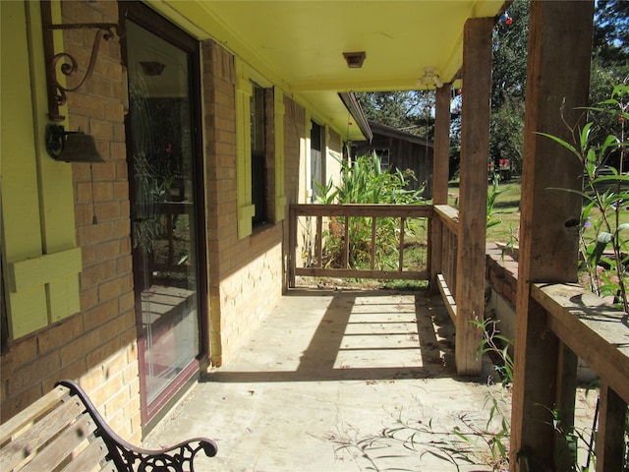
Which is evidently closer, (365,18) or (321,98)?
(365,18)

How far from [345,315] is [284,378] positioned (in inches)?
62.2

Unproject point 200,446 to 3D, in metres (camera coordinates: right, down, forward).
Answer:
(-0.39, 0.72, 1.57)

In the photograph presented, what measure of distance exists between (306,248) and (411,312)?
7.06ft

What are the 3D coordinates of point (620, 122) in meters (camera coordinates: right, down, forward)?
(0.92, -0.34, 1.38)

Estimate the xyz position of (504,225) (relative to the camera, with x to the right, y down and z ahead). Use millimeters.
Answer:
(4243, -230, 10211)

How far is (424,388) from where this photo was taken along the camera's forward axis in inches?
121

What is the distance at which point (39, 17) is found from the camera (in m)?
1.55

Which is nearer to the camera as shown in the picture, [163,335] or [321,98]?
[163,335]

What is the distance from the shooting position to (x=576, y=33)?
1408mm

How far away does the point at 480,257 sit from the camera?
3213mm

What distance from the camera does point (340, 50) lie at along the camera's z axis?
388 centimetres

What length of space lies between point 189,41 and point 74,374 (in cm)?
208

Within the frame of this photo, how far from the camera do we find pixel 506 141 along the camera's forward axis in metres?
19.9

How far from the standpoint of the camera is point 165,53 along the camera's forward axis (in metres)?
2.68

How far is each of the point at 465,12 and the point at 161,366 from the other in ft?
9.65

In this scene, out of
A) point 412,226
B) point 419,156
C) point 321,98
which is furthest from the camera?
point 419,156

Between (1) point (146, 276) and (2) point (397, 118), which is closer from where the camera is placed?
(1) point (146, 276)

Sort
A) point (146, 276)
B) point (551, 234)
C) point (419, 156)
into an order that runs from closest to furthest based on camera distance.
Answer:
point (551, 234) → point (146, 276) → point (419, 156)

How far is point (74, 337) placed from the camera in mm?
1799

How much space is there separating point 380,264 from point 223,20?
4.24 metres

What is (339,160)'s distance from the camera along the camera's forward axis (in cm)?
810

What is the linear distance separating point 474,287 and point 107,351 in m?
2.39
